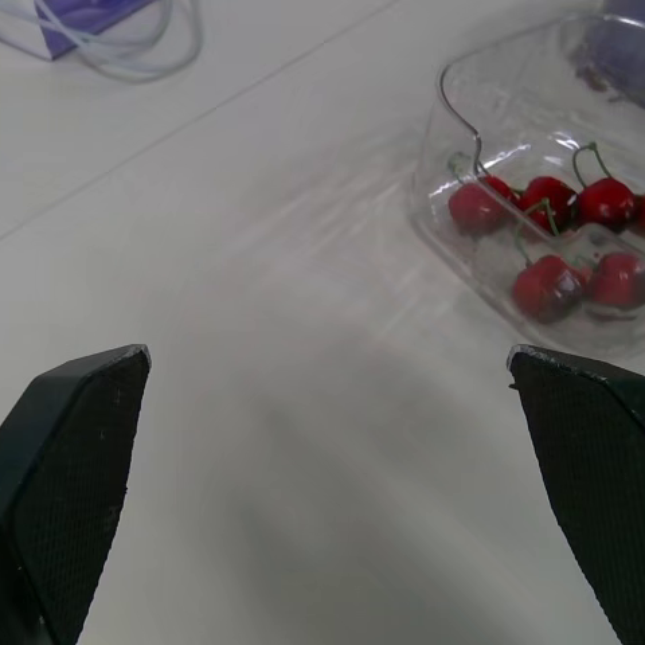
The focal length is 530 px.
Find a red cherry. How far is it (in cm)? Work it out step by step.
Position in the image: (547, 289)
Edges: (524, 313), (570, 268)
Size in the image = sqrt((570 - 524)^2 + (313 - 268)^2) = 64 px
Physical size: about 2.8 cm
Depth = focal length * physical size / size in the image = 530 * 2.8 / 64 = 23.2 cm
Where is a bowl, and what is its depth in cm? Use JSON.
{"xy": [532, 106], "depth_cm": 33.6}
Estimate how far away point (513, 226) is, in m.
0.245
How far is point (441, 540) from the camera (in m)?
0.183
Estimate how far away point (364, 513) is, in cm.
18.9
